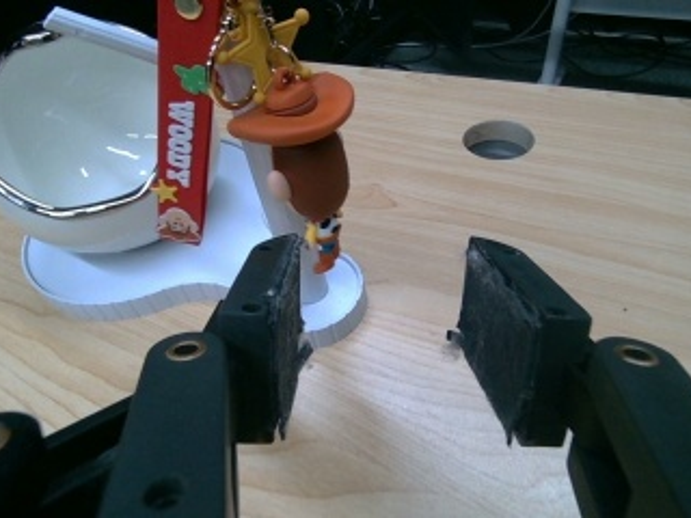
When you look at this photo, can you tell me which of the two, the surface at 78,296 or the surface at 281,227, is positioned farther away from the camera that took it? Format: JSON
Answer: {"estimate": "surface at 78,296"}
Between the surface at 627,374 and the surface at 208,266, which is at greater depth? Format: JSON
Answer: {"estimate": "surface at 208,266"}
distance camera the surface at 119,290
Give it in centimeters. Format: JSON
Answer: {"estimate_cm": 27.1}
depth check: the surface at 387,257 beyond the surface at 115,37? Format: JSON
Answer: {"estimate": true}
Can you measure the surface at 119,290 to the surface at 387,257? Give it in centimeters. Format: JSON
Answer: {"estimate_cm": 15.6}
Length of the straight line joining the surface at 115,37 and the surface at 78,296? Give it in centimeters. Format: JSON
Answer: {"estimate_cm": 17.9}
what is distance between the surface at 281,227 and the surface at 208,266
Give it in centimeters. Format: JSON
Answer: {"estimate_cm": 8.9}
